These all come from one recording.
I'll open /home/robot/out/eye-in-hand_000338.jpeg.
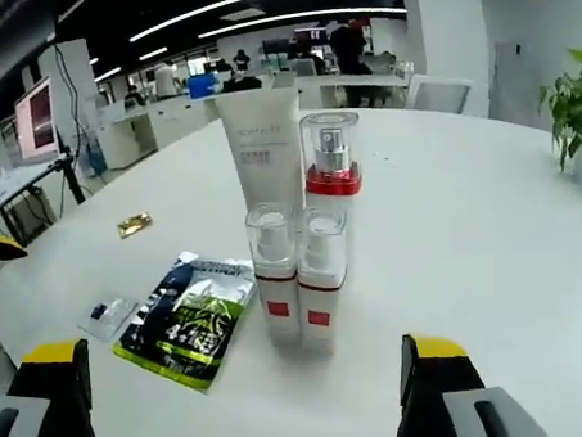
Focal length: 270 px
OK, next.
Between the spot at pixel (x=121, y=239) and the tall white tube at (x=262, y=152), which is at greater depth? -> spot at pixel (x=121, y=239)
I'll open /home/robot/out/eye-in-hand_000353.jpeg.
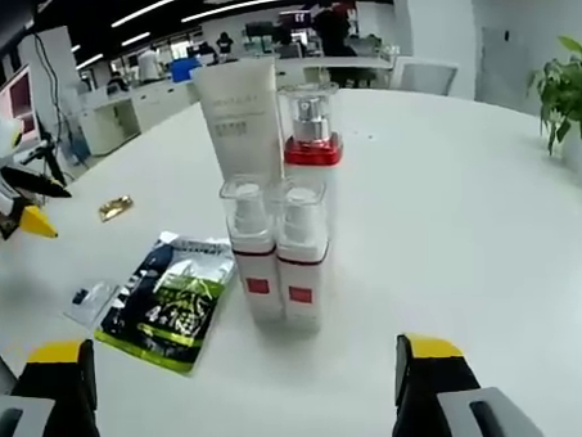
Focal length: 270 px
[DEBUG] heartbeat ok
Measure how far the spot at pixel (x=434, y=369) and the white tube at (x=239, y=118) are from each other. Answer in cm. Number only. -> 17.9
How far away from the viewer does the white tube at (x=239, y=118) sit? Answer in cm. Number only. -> 17.7
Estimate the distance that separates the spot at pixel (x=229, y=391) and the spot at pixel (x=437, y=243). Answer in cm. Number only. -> 25.0
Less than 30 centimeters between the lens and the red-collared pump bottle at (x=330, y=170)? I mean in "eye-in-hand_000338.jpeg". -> Yes.
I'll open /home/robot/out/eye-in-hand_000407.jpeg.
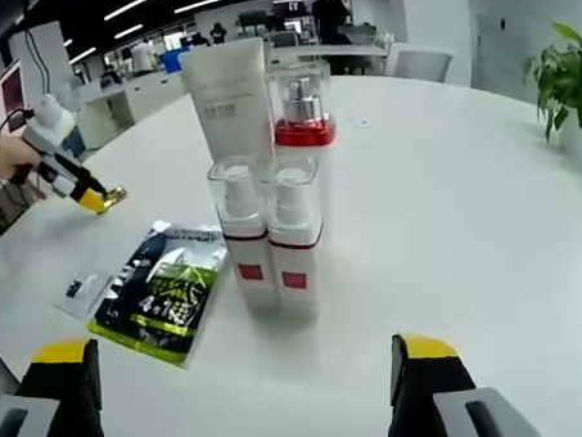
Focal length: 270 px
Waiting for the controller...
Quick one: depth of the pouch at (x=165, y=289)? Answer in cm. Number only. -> 22.8
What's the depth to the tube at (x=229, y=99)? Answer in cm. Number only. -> 16.7
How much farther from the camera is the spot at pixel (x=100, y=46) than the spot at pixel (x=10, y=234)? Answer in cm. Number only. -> 328.4
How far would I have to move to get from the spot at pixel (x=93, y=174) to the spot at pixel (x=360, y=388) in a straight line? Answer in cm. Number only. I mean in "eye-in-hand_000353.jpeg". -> 72.8
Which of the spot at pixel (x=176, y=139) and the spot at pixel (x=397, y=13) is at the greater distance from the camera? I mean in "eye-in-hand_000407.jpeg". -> spot at pixel (x=397, y=13)
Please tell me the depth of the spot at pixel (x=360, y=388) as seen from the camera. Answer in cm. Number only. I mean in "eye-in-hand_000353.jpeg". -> 16.1
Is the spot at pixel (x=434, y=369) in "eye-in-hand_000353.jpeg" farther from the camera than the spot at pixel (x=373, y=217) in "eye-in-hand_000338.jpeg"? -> No.
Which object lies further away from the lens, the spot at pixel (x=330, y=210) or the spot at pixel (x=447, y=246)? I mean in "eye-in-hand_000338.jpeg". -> spot at pixel (x=447, y=246)
